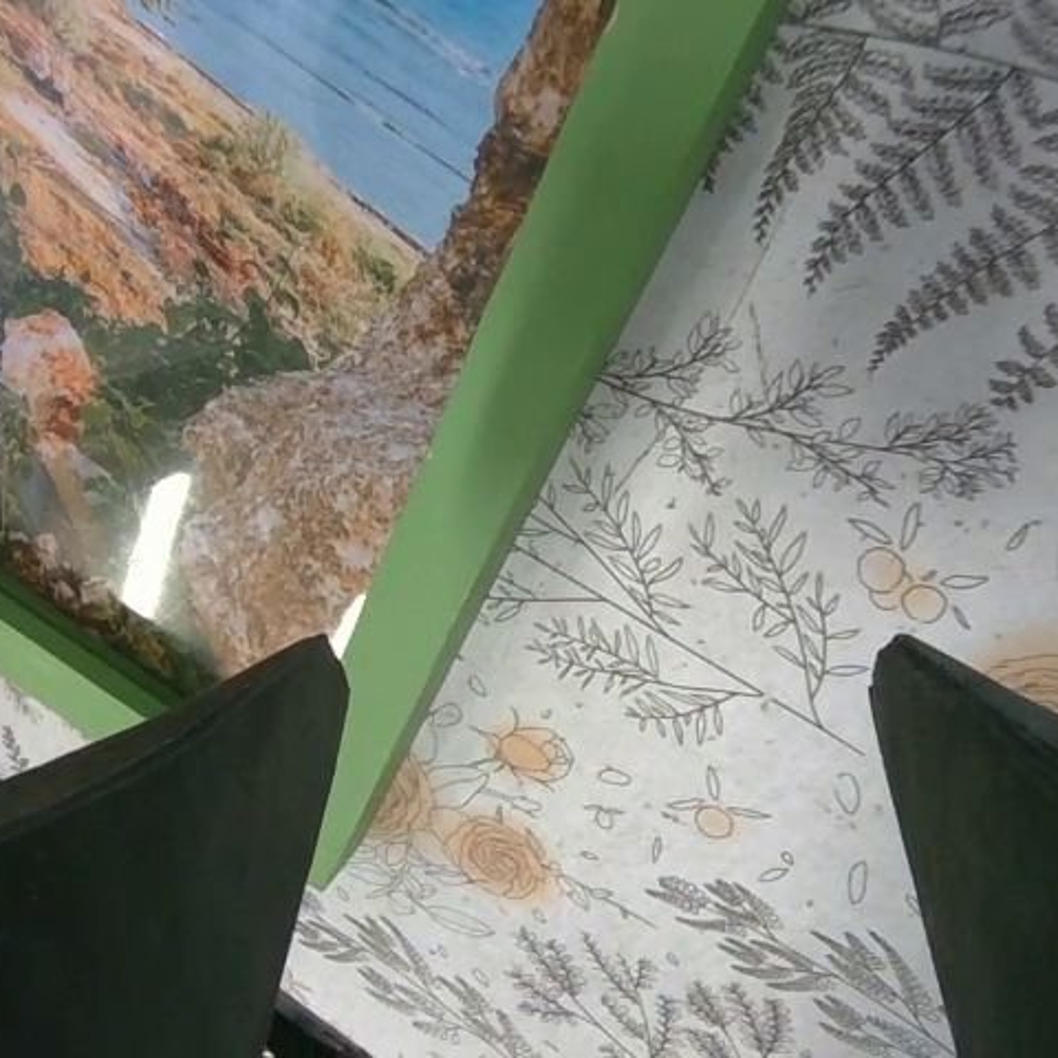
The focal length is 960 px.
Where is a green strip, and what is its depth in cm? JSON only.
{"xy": [682, 45], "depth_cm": 14.4}
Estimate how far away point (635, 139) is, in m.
0.153
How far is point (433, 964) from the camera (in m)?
0.282
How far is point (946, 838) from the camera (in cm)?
11.5
